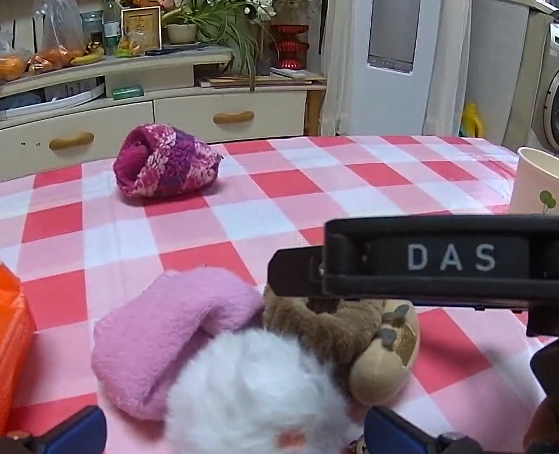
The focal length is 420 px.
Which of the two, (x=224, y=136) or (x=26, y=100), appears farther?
(x=224, y=136)

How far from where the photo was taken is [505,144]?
1747 mm

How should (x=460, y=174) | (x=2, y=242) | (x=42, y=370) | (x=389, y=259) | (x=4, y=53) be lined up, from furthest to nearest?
1. (x=4, y=53)
2. (x=460, y=174)
3. (x=2, y=242)
4. (x=42, y=370)
5. (x=389, y=259)

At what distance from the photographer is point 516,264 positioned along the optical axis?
0.080 metres

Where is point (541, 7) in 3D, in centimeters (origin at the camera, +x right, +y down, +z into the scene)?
(109.0, -97.3, 134.0)

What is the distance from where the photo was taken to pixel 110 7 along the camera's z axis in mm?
1256

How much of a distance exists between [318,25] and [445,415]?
1.626 m

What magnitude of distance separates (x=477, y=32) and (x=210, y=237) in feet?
6.415

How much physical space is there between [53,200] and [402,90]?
52.61 inches

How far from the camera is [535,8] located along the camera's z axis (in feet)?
4.498

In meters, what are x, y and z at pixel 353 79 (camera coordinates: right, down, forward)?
(0.265, -0.527, 1.427)

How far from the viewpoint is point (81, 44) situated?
116.9 cm

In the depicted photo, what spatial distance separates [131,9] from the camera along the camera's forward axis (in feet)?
4.049

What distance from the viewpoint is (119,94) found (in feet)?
4.019

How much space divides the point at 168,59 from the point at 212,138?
30.9 centimetres

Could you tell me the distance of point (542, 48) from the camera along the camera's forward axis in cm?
143.8

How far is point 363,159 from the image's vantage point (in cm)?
47.1

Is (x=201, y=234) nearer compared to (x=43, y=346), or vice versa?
(x=43, y=346)

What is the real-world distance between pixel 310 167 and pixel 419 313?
0.738 feet

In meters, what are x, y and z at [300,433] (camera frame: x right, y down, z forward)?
(0.008, 0.067, 0.128)

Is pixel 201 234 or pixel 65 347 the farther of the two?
pixel 201 234

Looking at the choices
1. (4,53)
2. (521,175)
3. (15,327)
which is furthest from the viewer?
(4,53)

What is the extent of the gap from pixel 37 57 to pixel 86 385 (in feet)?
4.144
